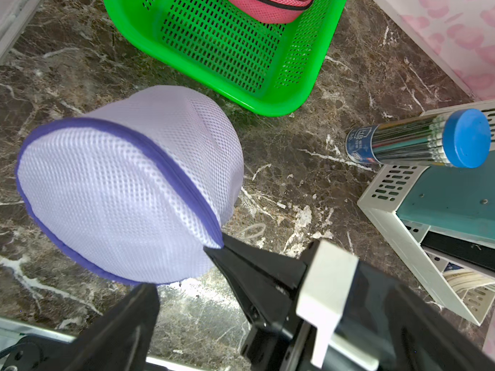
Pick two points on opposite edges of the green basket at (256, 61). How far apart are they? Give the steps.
Real span ≈ 27.2 cm
Edges: (118, 29), (334, 29)
Span in the image = 334 - 118 = 216 px
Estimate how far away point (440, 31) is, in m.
0.530
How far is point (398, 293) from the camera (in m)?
0.086
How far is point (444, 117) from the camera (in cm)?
30.3
